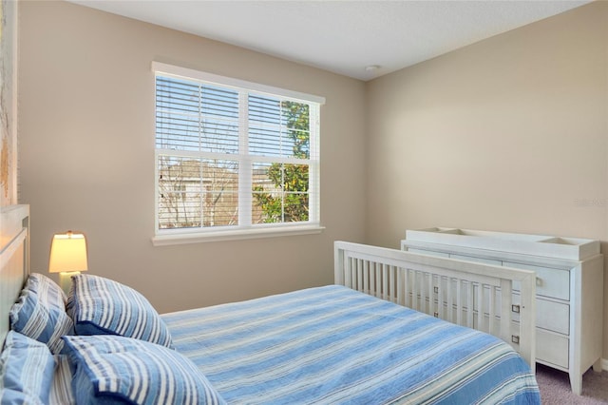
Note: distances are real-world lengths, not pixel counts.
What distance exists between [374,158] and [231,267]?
2.02 meters

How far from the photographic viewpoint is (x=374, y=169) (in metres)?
3.97

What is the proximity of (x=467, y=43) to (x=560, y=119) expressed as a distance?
3.36 feet

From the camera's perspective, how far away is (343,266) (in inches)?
99.8

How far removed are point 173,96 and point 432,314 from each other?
98.1 inches

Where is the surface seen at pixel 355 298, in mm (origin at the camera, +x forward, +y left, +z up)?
(2082, -311, -579)

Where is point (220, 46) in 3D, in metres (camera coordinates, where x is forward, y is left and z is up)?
(3.01, 0.72, 1.36)

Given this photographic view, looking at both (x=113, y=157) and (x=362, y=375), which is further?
(x=113, y=157)

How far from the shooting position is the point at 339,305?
77.2 inches

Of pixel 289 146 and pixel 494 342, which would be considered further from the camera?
pixel 289 146

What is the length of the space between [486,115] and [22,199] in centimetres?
355

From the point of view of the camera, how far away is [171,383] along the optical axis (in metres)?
0.81

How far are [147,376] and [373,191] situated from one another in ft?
11.2

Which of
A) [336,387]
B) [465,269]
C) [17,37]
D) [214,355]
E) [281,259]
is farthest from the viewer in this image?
[281,259]

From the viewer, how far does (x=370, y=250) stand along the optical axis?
7.38 feet

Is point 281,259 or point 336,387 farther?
point 281,259

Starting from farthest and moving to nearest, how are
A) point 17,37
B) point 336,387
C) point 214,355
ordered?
point 17,37
point 214,355
point 336,387

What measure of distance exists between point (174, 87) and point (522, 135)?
9.30 ft

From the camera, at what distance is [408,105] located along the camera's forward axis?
3613 mm

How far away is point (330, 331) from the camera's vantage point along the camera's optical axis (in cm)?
160

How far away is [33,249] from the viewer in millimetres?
2295

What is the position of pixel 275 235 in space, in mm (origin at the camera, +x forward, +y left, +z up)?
(3336, 269, -315)

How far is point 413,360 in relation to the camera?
1.28 meters
